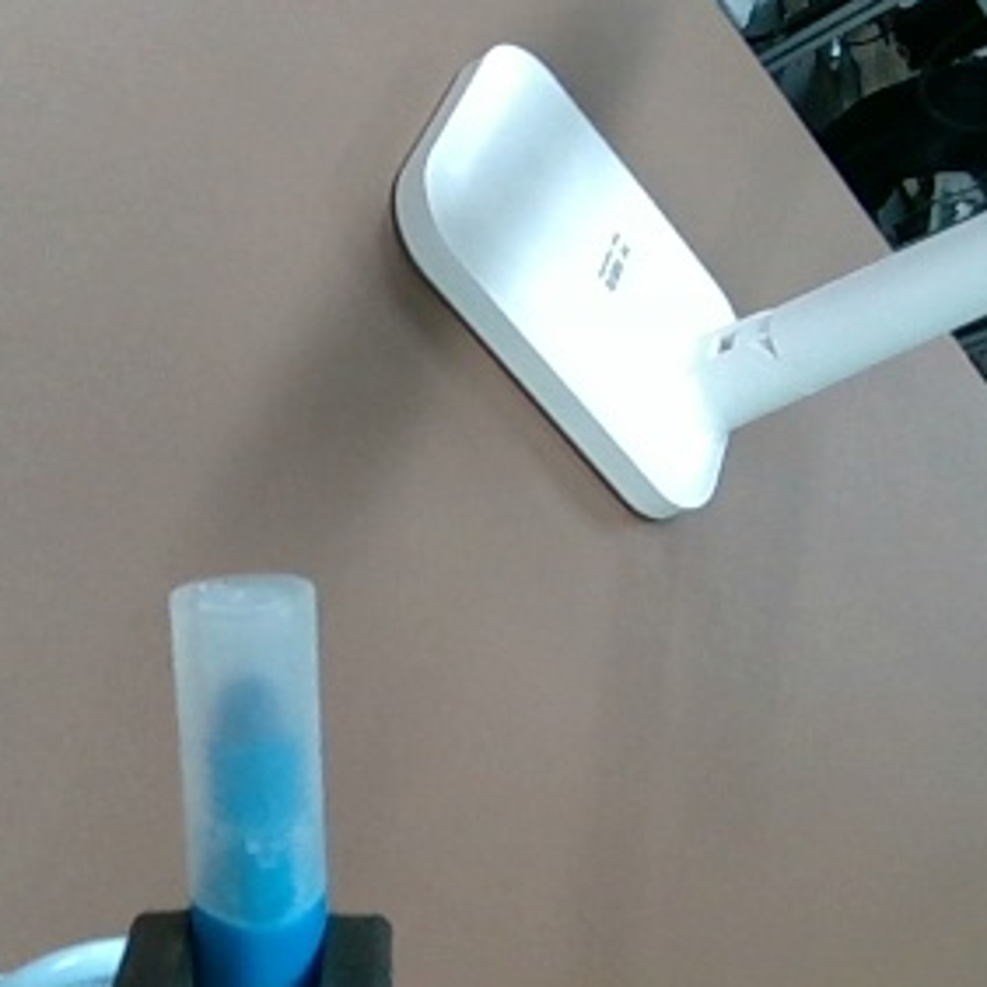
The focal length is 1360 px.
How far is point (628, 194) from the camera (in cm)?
52.4
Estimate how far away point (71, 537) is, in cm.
33.0
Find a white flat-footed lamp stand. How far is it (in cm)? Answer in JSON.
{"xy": [523, 211], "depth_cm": 47.1}
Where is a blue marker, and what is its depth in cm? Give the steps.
Location: (250, 726)
Endpoints: (196, 956), (318, 951)
Span in pixels = √((318 − 196)² + (956 − 951)²) = 122 px
Physical span ≈ 1.3 cm
Distance from the camera = focal length × physical span ÷ span in pixels = 1360 × 1.3 ÷ 122 = 14.5 cm
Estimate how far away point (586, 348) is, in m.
0.472
